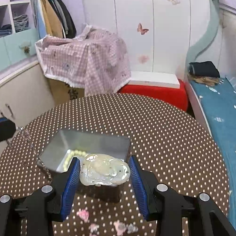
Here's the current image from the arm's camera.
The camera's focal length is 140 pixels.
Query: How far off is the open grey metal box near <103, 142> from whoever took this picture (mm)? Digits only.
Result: 269
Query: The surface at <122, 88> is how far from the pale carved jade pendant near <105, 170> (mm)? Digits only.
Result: 1348
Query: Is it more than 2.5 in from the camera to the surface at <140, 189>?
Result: yes
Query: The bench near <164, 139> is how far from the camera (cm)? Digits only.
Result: 33.1
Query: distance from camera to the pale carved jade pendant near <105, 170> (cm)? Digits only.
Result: 11.5
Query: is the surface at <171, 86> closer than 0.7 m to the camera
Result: no
